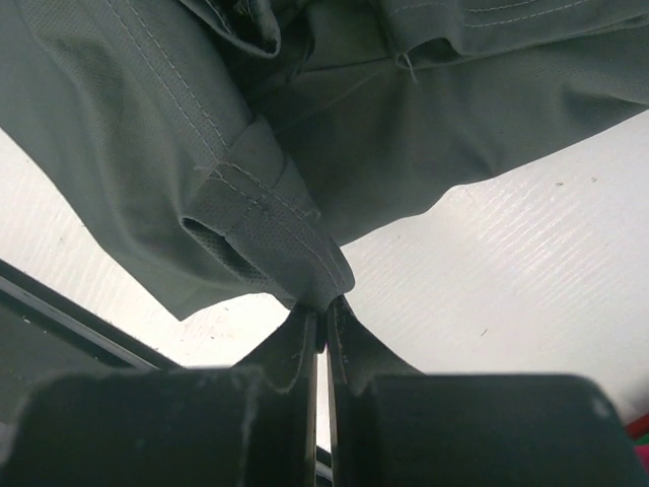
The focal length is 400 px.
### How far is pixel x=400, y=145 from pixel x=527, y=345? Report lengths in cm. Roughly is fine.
roughly 18 cm

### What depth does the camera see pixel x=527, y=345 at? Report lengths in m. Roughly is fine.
roughly 0.28 m

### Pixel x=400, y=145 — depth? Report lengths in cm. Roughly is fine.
roughly 21 cm

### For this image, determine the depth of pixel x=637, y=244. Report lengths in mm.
roughly 238 mm

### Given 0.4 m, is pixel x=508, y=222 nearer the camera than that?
yes

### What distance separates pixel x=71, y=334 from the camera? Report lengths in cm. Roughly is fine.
roughly 30 cm

